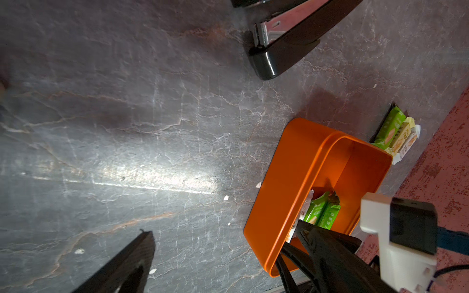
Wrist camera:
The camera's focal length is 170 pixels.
> In this image, is the green packet located at <396, 117> less than 20 centimeters from the tips of the fingers?
no
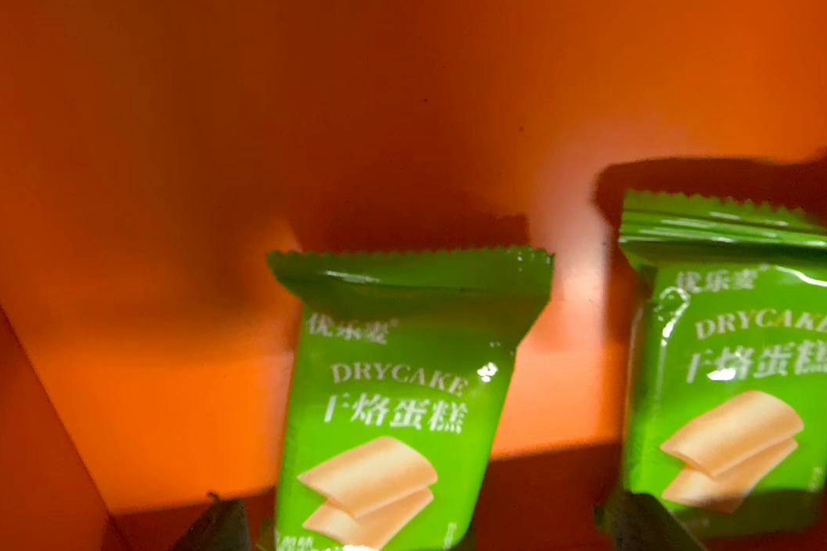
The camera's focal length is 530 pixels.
> In this image, is the green packet located at <751, 324> less than 4 centimeters from the tips of the fingers?
no
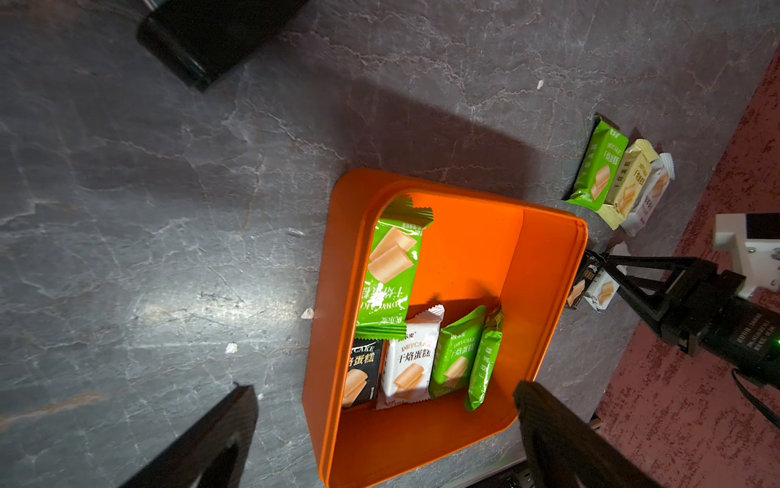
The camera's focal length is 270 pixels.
> In this image, is the green foil cookie packet located at <607, 144> less than 13 centimeters from the tips of the fingers?
no
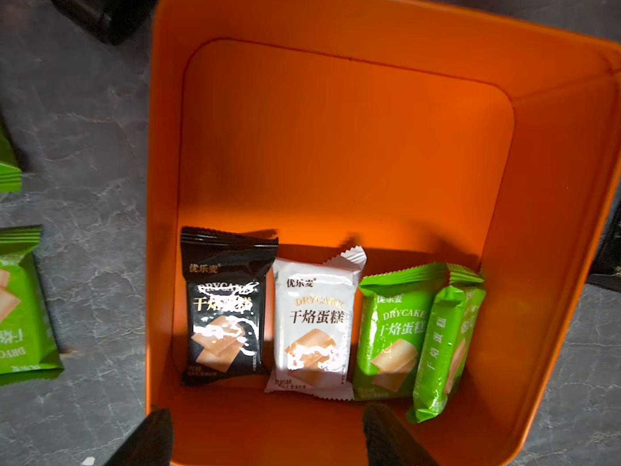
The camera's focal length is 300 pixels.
> In this image, is the green packet located at <459, 300> less than 16 centimeters from the tips of the fingers?
yes
